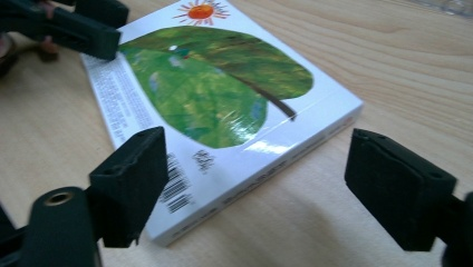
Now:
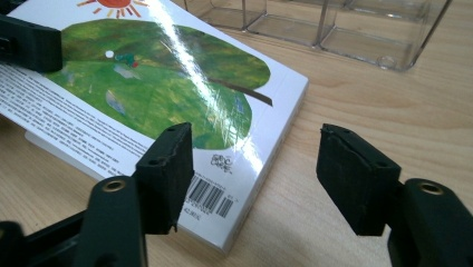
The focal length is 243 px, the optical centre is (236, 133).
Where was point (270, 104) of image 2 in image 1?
moved
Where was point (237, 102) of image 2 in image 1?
moved
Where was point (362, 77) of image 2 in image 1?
[422, 23]
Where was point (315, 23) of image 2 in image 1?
out of view
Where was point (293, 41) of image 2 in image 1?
out of view
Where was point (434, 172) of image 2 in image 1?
out of view
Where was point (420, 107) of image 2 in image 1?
out of view
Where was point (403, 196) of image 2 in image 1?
on the gripper
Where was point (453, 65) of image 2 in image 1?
out of view
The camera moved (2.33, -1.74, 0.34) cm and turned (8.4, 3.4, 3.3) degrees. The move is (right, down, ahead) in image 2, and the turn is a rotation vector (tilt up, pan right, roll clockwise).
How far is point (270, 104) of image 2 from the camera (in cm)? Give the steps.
Same point in image 1: it moved, so can't triangulate
Depth ≈ 15.9 cm
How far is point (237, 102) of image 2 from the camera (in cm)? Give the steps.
Same point in image 1: it moved, so can't triangulate
Depth ≈ 15.5 cm
